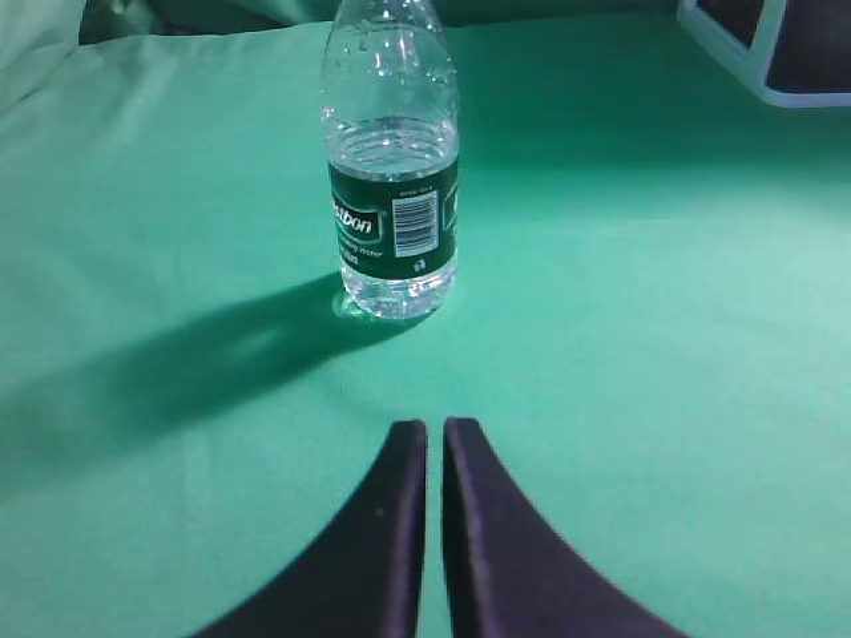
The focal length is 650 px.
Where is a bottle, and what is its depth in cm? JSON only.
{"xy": [388, 69], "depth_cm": 25.6}
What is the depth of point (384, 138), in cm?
26.9
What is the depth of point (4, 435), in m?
0.288
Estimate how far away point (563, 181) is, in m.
0.433
